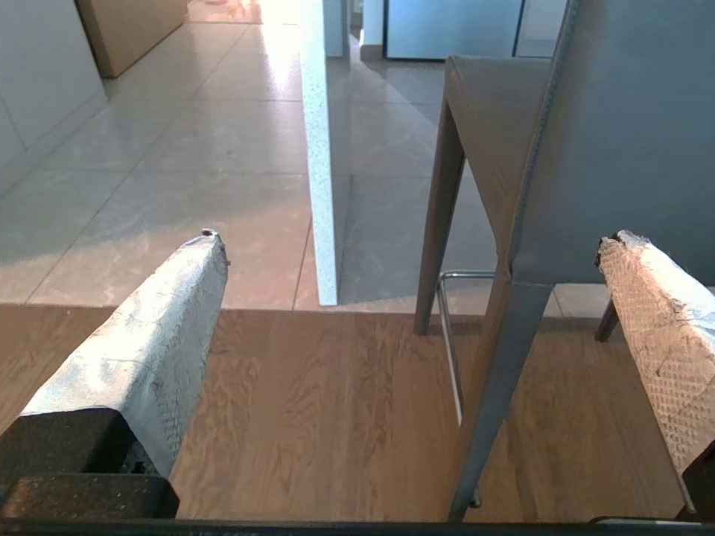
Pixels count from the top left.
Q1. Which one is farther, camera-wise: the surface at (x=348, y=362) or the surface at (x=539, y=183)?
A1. The surface at (x=348, y=362) is further away.

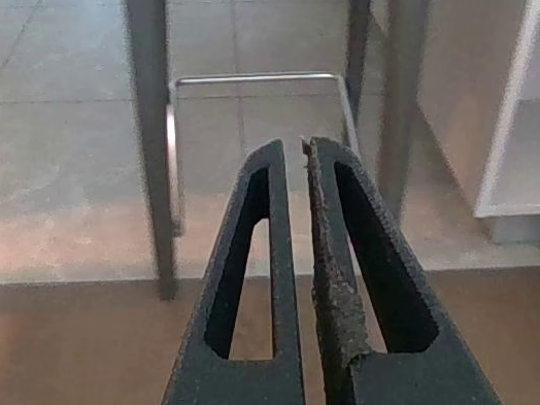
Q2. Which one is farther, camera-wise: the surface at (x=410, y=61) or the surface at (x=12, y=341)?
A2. The surface at (x=12, y=341) is further away.

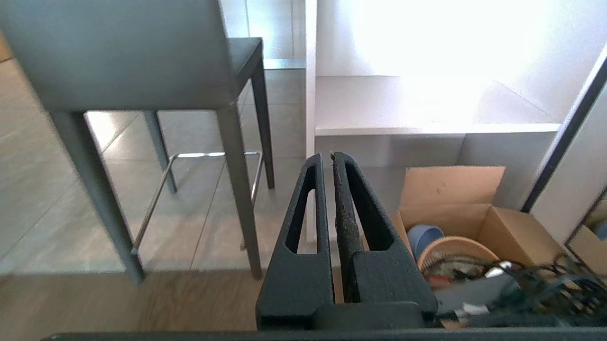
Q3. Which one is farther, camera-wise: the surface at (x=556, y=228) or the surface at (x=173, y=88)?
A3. The surface at (x=556, y=228) is further away.

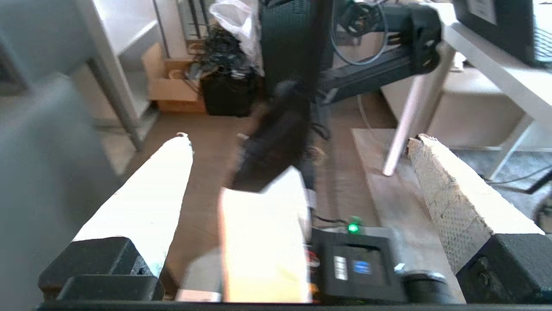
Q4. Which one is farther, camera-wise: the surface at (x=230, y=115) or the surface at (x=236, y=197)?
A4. The surface at (x=230, y=115) is further away.

